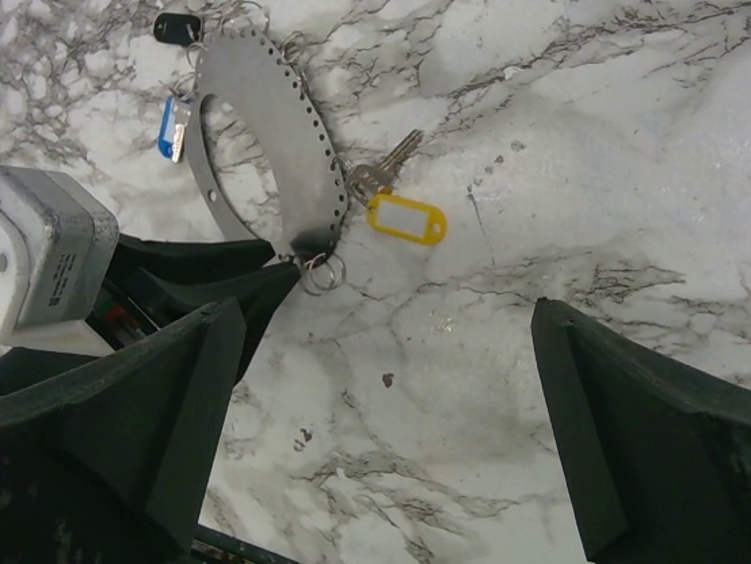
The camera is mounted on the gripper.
Input: quick one: in the image, would the silver key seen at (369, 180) go down or up to get to the dull metal plate seen at (243, 69)?
Output: up
Input: For the black tag to reach the silver key, which vertical direction in the image does it need to move?
Output: down
Input: Horizontally, is the black tag to the left or right of the gripper in the frame?
Output: left
Input: To be horizontally centred in the wrist-camera photo, does the dull metal plate seen at (243, 69) need to move right or left?
Output: right
Input: With the dull metal plate seen at (243, 69) as the reference, is the silver key to its left or right in the image?
Output: right
Input: Is it true that advancing the gripper 10 cm would make its fingertips overshoot the dull metal plate seen at (243, 69)?
Output: nope
